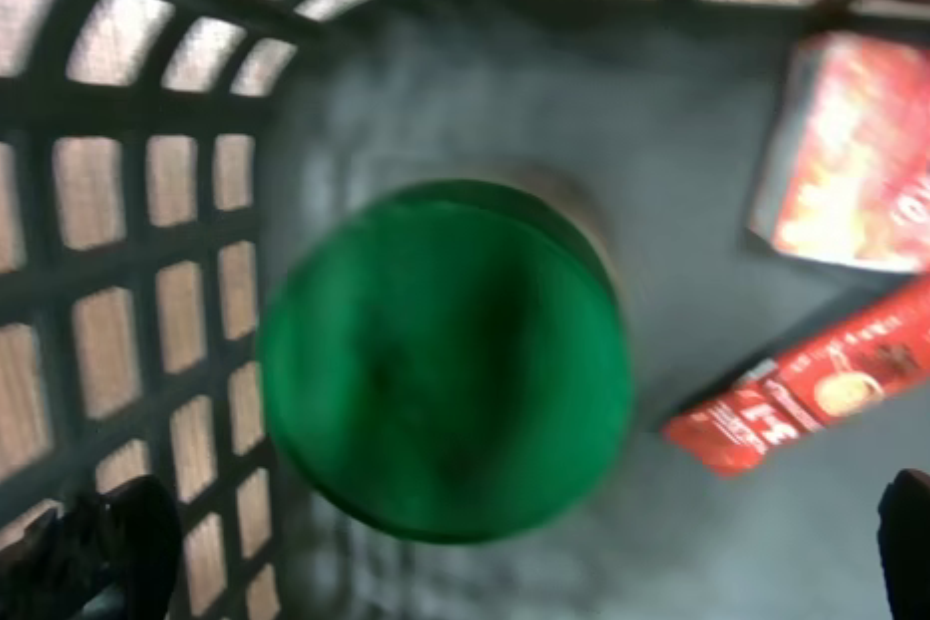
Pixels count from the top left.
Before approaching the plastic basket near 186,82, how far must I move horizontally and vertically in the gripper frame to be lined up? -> left: 80 millimeters, up: 49 millimeters
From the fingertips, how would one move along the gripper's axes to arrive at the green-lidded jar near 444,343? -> left: 17 millimeters, up: 12 millimeters, forward: 28 millimeters
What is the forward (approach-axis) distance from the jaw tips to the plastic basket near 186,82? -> 79 millimeters
